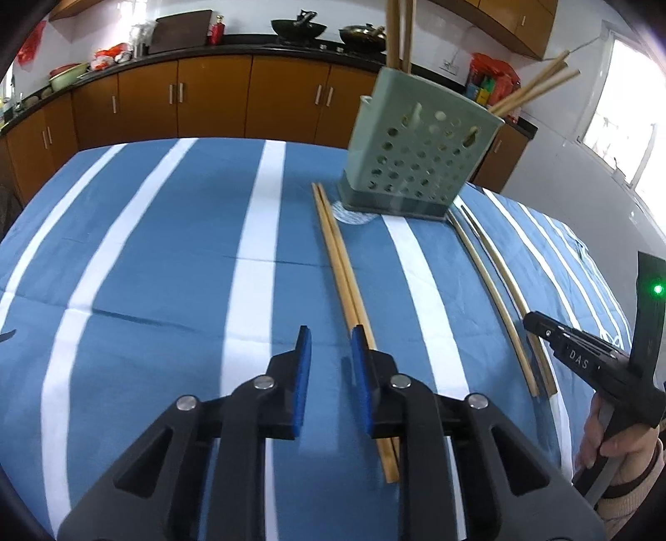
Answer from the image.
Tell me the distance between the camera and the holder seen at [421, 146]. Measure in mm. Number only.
194

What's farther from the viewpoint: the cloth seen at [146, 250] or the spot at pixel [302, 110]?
spot at pixel [302, 110]

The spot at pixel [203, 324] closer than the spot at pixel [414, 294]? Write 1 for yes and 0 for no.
1

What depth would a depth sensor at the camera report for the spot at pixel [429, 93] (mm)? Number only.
152

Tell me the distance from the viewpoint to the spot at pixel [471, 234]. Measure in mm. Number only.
274

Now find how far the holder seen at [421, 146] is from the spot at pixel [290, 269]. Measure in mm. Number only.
152

